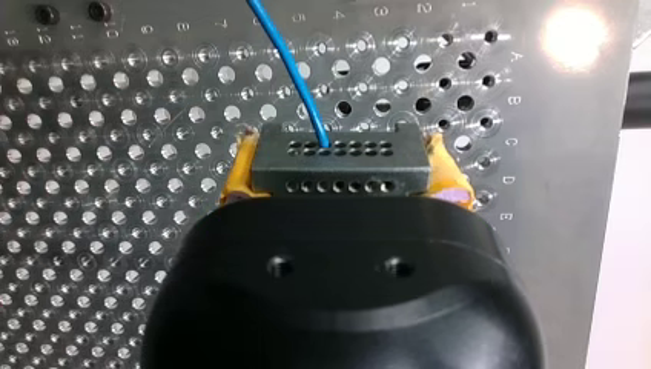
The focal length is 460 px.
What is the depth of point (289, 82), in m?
0.24
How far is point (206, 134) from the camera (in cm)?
25.3
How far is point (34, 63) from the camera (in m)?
0.26
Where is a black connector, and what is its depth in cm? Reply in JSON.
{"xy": [343, 157], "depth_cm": 12.5}
